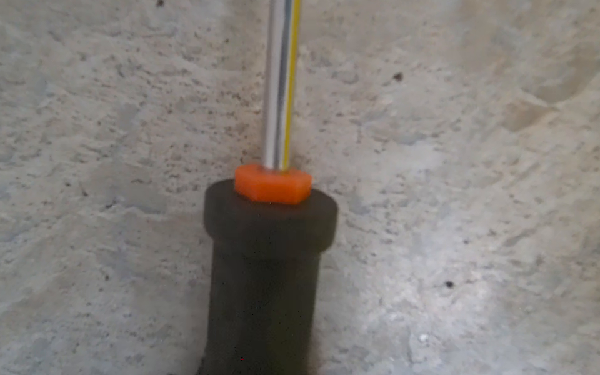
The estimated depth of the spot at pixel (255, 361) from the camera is 3 inches.
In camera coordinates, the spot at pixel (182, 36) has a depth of 3 inches.
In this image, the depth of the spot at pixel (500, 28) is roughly 3 inches.
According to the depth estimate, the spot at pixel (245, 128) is 3 inches from the camera.
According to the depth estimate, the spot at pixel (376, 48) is 3 inches from the camera.
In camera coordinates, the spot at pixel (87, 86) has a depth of 3 inches.
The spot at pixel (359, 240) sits 4 inches from the camera.
